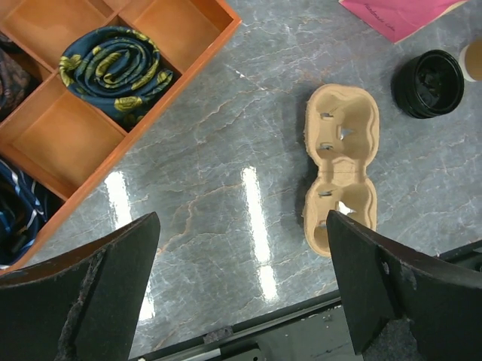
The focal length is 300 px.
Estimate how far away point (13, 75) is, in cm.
26.0
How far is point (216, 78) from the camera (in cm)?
36.1
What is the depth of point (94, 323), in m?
0.086
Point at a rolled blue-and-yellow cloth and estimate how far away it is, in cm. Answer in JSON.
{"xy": [113, 64], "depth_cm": 28.3}
